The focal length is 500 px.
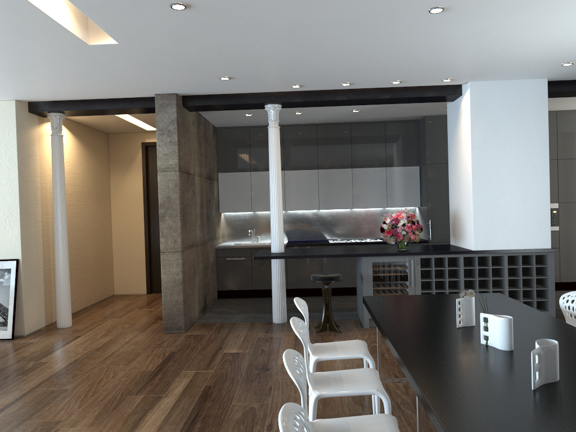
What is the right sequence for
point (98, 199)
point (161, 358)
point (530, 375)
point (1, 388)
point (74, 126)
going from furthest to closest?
point (98, 199)
point (74, 126)
point (161, 358)
point (1, 388)
point (530, 375)

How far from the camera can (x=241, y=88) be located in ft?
19.9

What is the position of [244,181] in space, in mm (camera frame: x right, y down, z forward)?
(-766, -606, 8884)

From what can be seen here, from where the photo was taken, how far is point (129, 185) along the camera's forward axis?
9208 millimetres

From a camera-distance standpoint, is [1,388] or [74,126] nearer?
[1,388]

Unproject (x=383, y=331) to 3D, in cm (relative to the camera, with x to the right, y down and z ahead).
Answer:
(61, 74, 321)

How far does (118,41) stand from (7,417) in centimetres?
314

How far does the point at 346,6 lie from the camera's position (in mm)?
3656

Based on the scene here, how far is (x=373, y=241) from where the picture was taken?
8475 mm

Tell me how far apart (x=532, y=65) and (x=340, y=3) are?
9.61ft

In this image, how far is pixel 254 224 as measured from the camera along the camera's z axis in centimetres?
927

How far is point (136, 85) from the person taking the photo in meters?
5.75

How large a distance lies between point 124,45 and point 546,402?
13.4ft

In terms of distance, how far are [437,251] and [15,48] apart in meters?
4.95

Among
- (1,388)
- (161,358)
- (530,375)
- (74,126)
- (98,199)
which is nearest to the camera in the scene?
(530,375)

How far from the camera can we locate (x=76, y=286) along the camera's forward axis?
25.6ft

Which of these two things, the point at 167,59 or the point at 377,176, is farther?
the point at 377,176

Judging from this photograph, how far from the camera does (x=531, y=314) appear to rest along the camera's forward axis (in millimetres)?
3521

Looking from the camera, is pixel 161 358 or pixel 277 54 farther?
pixel 161 358

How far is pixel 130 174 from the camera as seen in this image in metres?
9.21

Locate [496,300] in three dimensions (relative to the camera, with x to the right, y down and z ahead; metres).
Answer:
(1.69, 0.68, 4.06)

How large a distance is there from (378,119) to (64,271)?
217 inches

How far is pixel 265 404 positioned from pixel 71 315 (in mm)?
4794
